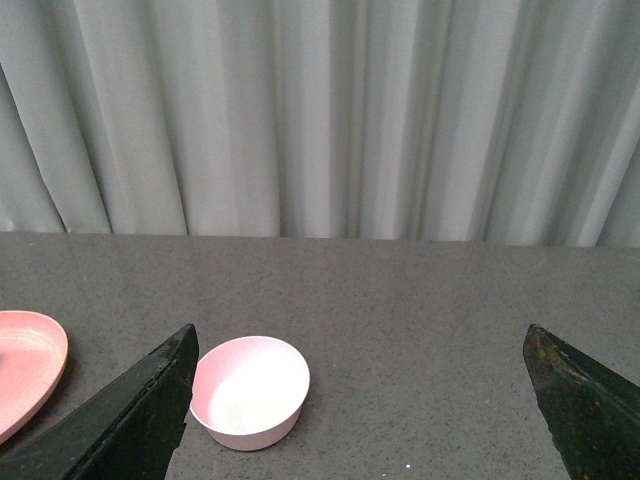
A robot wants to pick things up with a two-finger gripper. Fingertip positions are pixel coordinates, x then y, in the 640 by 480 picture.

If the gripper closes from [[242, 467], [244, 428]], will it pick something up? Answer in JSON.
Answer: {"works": true}

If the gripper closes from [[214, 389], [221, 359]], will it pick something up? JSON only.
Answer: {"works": false, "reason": "slips"}

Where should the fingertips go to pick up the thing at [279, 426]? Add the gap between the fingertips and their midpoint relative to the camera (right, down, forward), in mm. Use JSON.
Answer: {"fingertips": [[182, 406], [225, 412]], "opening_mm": 46, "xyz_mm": [-120, 170, 410]}

